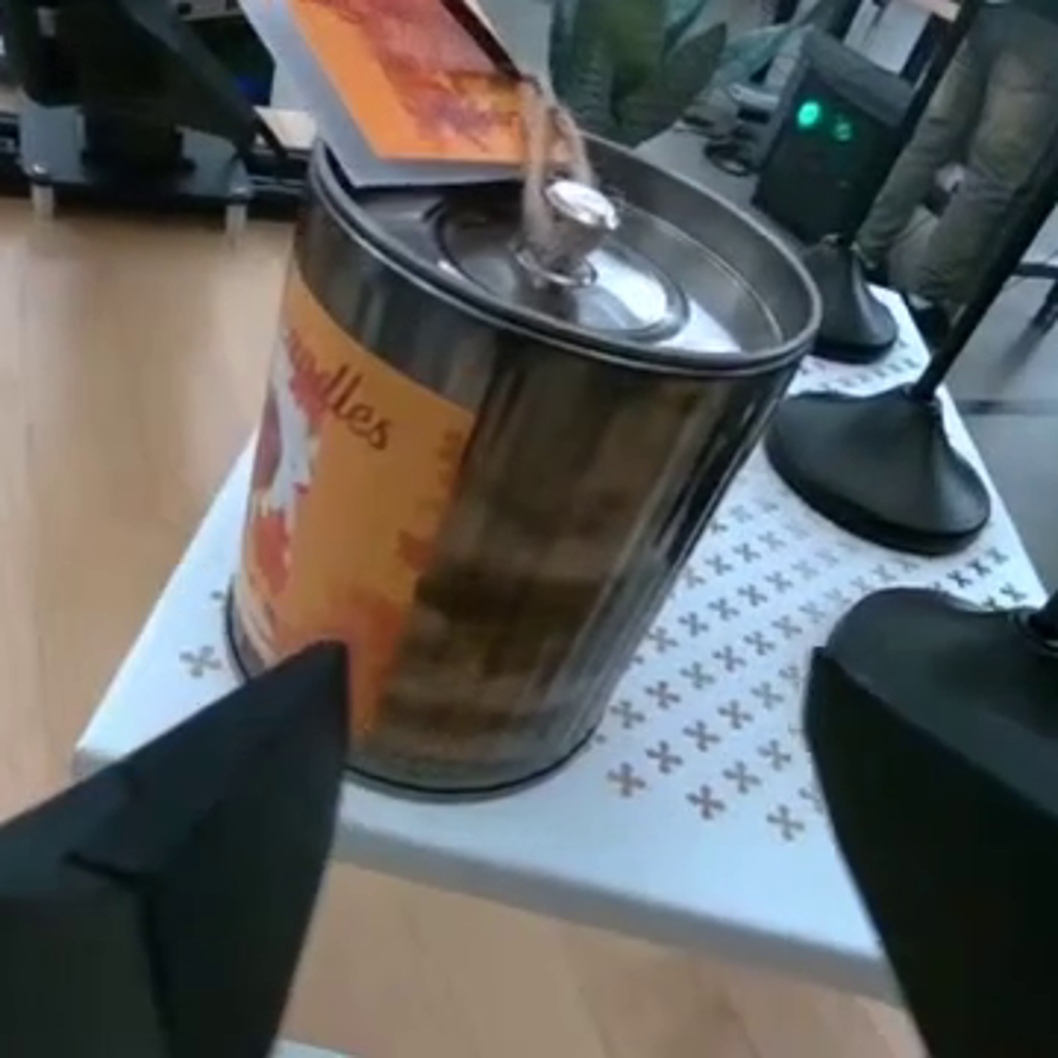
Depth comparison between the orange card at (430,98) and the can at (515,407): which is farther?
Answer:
the orange card
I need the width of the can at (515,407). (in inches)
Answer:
2.6in
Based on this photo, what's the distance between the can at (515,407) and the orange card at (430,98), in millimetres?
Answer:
53mm
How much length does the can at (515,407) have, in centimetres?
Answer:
9.8cm
